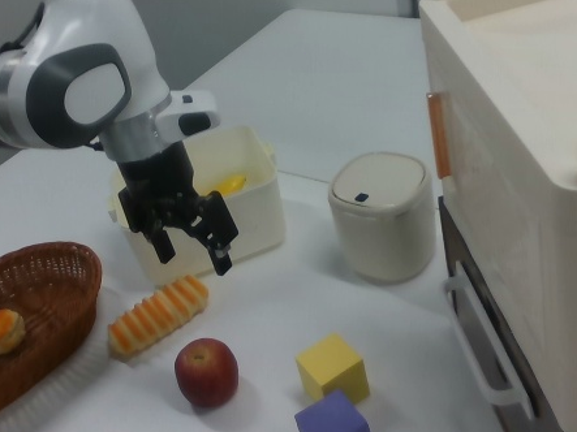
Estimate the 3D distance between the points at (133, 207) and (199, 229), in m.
0.100
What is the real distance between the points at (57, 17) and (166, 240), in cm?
32.0
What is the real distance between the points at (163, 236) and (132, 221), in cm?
4.1
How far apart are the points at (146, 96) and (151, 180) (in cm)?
9.2
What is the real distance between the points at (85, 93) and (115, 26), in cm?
8.1
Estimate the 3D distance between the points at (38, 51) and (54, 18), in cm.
4.0
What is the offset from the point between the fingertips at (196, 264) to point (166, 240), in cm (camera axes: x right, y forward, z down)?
-3.8, 2.0, -2.7
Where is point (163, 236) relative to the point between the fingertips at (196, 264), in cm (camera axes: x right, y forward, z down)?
-4.0, 1.6, -3.2
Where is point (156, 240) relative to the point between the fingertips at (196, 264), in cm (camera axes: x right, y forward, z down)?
-4.7, 0.8, -2.8
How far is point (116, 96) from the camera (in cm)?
74.0
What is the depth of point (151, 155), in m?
0.826
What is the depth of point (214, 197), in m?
0.845
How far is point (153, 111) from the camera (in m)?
0.798
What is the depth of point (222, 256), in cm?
87.5
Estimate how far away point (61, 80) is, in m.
0.697
